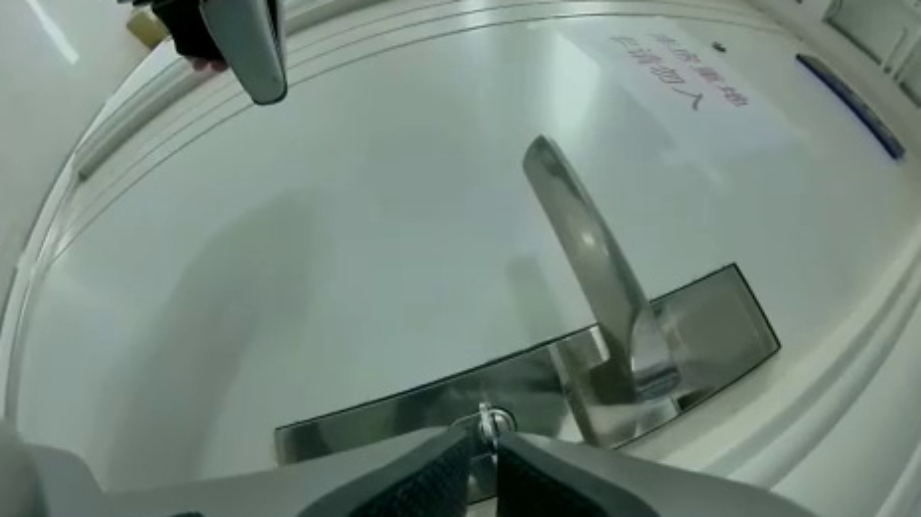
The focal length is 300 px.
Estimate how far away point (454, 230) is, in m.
0.210
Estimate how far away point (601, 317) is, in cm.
12.2
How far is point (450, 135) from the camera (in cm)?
25.3
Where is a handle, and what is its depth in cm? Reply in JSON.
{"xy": [624, 315], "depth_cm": 11.4}
